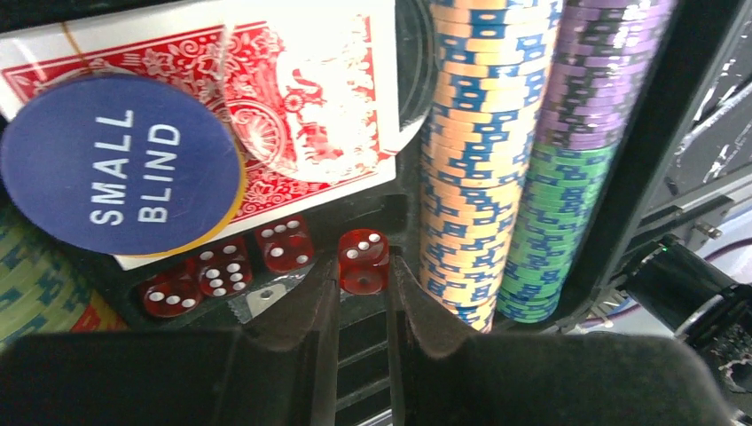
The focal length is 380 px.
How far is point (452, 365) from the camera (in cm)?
3.8
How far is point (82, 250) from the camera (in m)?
0.10
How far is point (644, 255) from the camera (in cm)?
33.0
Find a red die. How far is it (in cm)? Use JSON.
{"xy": [364, 244], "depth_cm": 14.0}
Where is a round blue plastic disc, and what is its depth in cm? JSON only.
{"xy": [121, 170], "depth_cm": 8.7}
